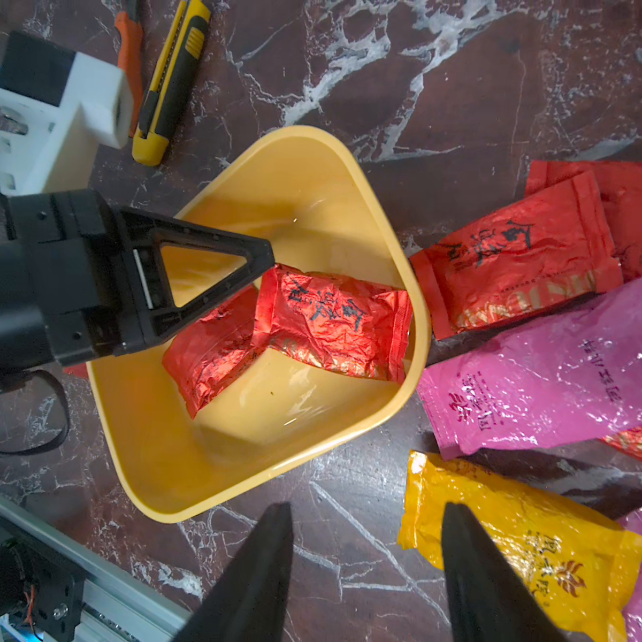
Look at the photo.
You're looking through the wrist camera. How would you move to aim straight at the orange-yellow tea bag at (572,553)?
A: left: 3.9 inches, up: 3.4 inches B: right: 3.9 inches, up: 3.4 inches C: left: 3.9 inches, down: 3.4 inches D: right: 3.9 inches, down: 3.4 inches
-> D
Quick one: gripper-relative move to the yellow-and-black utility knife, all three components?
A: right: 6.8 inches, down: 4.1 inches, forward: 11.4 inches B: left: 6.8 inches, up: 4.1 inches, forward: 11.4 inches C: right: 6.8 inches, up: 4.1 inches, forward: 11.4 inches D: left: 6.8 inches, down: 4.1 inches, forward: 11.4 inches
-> B
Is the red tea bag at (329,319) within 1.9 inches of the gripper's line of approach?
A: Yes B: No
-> A
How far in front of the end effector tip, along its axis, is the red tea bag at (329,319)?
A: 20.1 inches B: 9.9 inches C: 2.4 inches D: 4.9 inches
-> D
